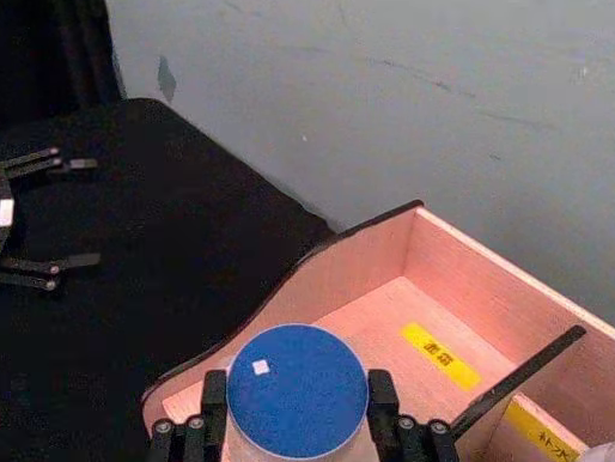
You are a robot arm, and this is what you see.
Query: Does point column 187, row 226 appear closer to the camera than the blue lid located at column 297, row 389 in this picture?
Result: No
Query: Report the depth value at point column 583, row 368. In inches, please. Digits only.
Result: 9.0
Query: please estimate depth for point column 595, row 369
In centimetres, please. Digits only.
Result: 22.3
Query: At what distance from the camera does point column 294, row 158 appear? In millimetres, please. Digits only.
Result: 518
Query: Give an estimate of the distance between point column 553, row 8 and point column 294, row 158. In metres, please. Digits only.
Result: 0.299
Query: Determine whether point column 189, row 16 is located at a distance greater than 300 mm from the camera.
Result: Yes
